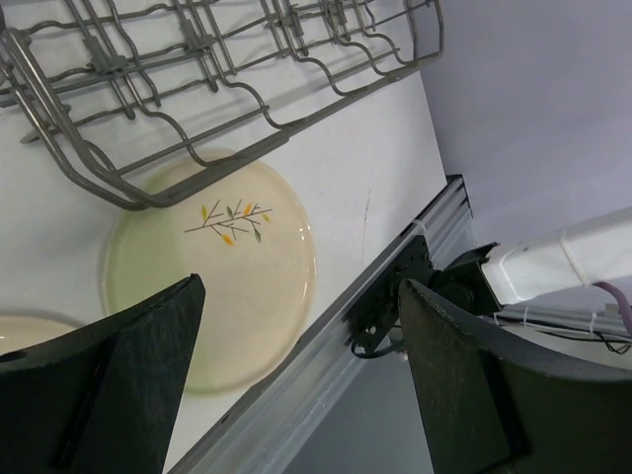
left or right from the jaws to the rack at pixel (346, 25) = right
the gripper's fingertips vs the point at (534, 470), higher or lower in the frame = higher
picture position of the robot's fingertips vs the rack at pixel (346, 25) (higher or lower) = lower
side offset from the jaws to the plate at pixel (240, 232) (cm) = left: 6.3
